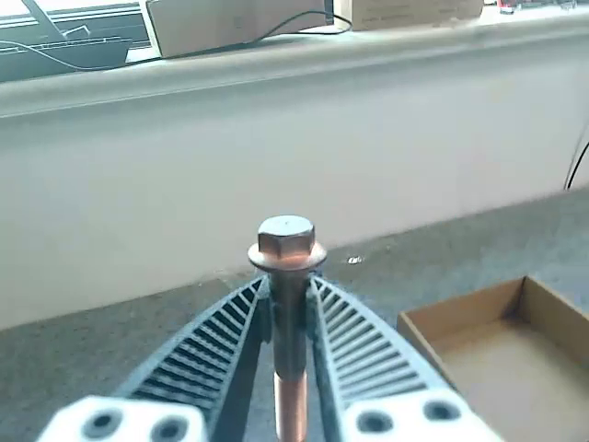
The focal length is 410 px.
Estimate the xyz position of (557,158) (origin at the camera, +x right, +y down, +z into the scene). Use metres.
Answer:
(0.412, -0.097, 0.653)

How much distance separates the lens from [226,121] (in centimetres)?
47.0

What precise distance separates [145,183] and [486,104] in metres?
0.457

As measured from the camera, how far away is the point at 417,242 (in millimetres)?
590

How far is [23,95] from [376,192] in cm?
42.0

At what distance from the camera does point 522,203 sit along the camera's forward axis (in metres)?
0.667

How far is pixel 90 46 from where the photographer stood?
0.416 meters

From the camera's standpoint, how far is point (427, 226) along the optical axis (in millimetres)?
626

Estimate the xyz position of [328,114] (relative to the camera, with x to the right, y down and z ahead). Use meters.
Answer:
(0.040, -0.129, 0.504)

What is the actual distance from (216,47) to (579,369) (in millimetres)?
468

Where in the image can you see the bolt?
(287,241)

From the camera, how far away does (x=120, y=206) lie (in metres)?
0.474

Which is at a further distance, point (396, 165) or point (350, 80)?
point (396, 165)

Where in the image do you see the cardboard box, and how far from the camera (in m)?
[465,316], 0.420 m

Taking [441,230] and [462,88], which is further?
[441,230]

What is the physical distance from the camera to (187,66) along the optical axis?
0.416 meters

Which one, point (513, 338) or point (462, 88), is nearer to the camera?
point (513, 338)

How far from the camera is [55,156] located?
431 mm

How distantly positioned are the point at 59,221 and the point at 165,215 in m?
0.111
